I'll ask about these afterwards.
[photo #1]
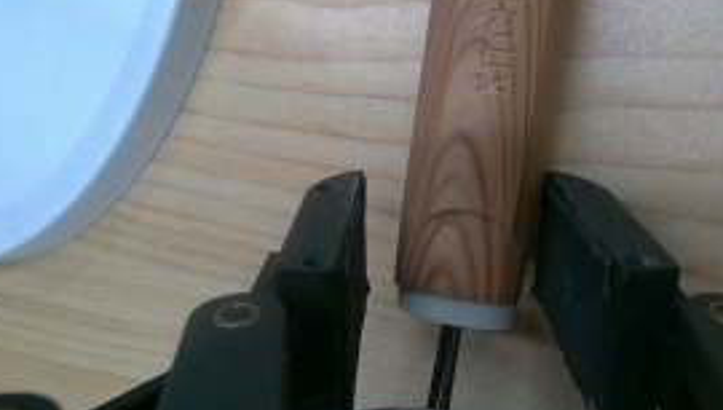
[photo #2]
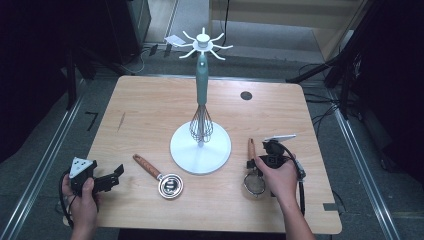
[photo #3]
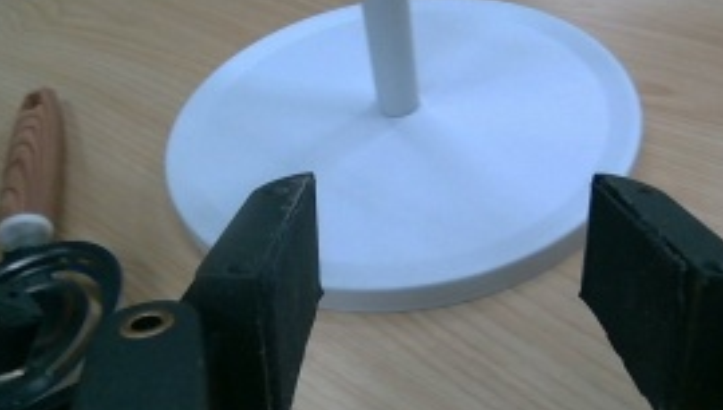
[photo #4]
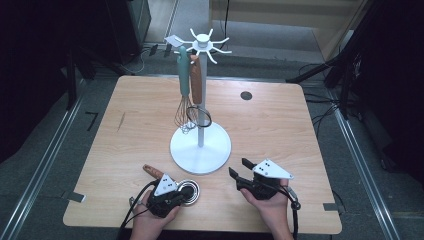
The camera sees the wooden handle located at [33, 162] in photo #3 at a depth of 26.2 centimeters.
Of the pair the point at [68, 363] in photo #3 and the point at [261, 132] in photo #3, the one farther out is the point at [261, 132] in photo #3.
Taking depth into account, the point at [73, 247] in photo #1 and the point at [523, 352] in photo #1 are 12.8 centimeters apart.
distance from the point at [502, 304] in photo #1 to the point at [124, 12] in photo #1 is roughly 11.4 centimeters
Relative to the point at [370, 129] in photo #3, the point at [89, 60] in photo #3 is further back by 11.0 centimeters.
